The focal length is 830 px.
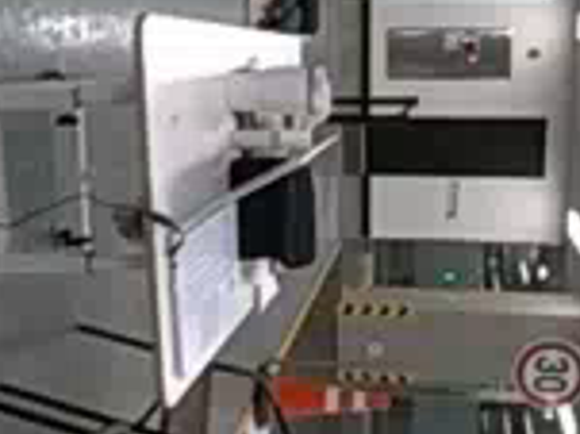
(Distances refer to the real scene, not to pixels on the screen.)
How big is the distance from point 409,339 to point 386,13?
407.8 cm

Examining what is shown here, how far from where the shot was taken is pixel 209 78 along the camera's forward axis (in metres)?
1.497

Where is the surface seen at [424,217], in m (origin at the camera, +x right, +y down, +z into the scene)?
(1.778, -0.001, 10.860)

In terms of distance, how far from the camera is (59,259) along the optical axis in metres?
1.372

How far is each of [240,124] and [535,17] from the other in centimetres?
885.4

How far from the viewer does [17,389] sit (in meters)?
2.174

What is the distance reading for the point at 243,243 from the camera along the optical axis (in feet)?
5.429

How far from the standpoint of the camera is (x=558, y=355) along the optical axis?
5.001 metres

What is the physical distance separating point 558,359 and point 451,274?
6002 millimetres

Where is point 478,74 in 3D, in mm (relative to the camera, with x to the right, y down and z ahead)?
(2319, -1747, 10107)

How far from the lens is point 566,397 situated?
16.558 ft

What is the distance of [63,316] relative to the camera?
2.545 metres

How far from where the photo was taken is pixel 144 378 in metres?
3.235

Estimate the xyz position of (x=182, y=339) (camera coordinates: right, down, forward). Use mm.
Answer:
(-168, 195, 1326)

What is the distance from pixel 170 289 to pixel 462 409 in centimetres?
1075.2

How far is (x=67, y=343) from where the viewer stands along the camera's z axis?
258.7 cm
